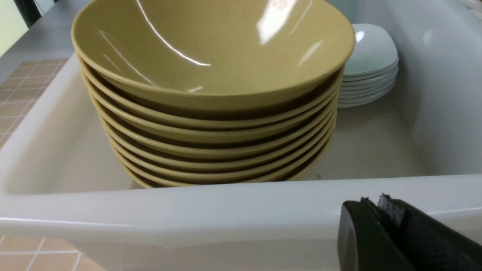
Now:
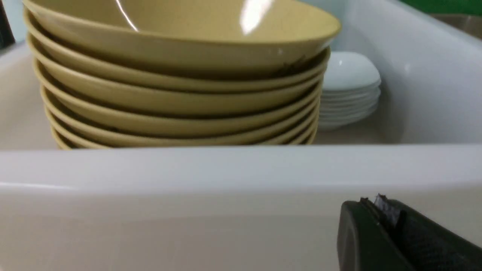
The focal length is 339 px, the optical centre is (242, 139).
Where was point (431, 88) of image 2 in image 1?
[446, 74]
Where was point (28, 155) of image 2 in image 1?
[114, 194]
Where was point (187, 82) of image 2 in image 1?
[223, 123]
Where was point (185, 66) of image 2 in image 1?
[221, 111]
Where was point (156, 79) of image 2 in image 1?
[199, 124]
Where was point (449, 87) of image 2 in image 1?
[461, 76]
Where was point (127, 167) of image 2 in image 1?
[186, 204]
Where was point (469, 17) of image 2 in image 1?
out of view
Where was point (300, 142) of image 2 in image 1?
[319, 147]
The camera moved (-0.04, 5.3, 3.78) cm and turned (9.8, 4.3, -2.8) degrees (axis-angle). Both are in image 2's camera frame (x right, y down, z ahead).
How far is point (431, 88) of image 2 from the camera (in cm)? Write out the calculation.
In image 1: (446, 74)
Lens distortion: small
With the camera's turn undone = (446, 74) rotated by (-9.8, -4.3, 2.8) degrees = (411, 143)
Shift in y = 143 - 88 = 55 px
Pixels from centre = 143 - 139 = 4 px
Depth = (focal length · move down - pixels from centre · move ahead) / shift = (339 · 5.3 - 4 · 3.78) / 55 = (1796.7 - 15.12) / 55 = 1781.58 / 55 = 32.4 cm
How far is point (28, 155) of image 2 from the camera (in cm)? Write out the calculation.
In image 1: (114, 194)
Lens distortion: small
With the camera's turn undone = (114, 194) rotated by (-9.8, -4.3, 2.8) degrees = (73, 251)
Shift in y = 251 - 155 = 96 px
Pixels from centre = 251 - 139 = 112 px
Depth = (focal length · move down - pixels from centre · move ahead) / shift = (339 · 5.3 - 112 · 3.78) / 96 = (1796.7 - 423.36) / 96 = 1373.34 / 96 = 14.3 cm
